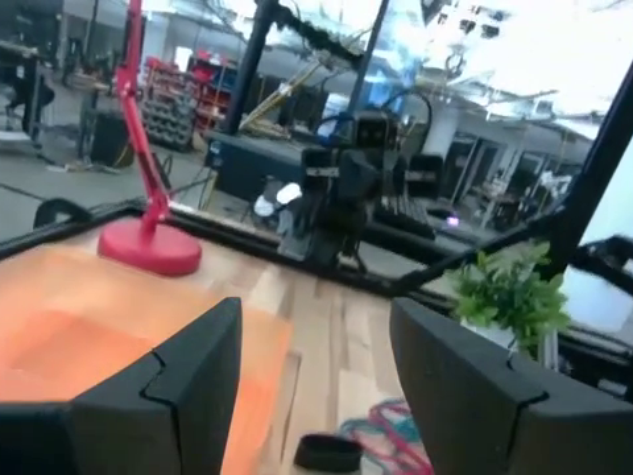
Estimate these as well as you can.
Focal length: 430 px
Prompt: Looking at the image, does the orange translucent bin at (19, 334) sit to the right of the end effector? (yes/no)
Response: No.

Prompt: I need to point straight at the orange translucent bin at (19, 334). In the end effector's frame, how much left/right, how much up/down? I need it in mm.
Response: The alignment correction needed for the orange translucent bin at (19, 334) in the end effector's frame is 202 millimetres left and 115 millimetres down.

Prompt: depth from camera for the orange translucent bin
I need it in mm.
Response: From the viewpoint of this photo, the orange translucent bin is 310 millimetres away.

